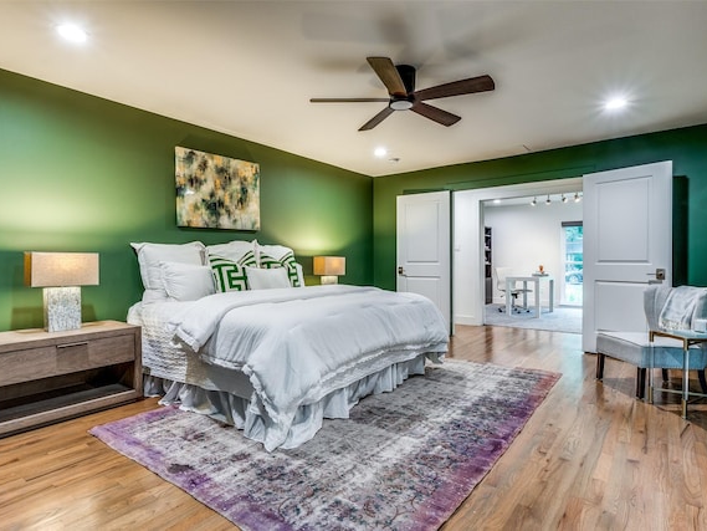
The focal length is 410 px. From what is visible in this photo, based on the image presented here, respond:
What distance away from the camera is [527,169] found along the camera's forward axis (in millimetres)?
5262

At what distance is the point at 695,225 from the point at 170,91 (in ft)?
17.1

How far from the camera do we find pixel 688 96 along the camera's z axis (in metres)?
3.46

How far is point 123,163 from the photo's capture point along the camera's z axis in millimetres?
3502

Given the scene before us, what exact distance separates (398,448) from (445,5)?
7.93ft

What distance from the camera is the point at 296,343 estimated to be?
2294mm

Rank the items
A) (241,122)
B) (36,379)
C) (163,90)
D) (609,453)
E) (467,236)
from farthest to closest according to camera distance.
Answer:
(467,236)
(241,122)
(163,90)
(36,379)
(609,453)

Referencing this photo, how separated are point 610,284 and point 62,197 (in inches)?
210

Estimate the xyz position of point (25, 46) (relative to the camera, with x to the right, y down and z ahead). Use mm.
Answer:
(-2099, -1398, 2540)

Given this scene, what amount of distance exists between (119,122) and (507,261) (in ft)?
27.8

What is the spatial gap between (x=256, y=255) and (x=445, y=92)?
8.11 ft

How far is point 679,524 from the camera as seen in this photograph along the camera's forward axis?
1.64m

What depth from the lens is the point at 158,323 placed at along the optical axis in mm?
3038

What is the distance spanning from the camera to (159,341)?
3021 millimetres

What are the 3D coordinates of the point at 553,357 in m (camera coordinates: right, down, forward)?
(2.15, 0.99, 4.41)

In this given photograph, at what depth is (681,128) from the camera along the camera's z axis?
4290mm

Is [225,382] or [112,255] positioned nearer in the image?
[225,382]

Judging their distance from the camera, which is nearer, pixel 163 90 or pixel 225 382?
pixel 225 382

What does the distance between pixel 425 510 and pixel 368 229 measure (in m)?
5.21

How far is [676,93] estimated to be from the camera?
11.2 feet

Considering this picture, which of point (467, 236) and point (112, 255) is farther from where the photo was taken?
point (467, 236)

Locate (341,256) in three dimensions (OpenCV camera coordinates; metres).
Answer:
(-0.19, -0.13, 5.97)

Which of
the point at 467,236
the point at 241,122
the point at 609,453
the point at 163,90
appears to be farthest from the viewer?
the point at 467,236
